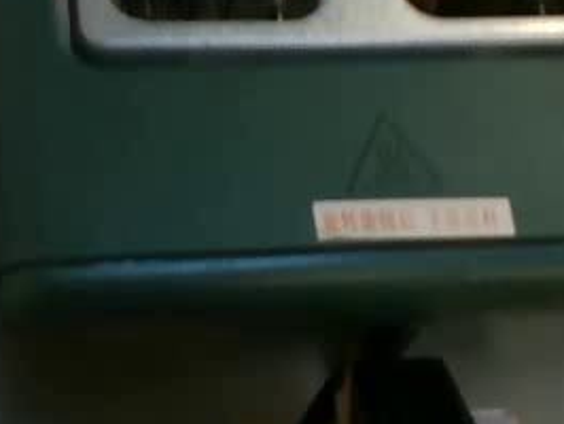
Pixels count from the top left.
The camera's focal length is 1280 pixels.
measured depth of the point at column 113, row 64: 19.4 centimeters
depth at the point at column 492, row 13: 25.1 centimeters
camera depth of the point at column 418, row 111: 20.0 centimeters
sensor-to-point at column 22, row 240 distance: 17.9 centimeters
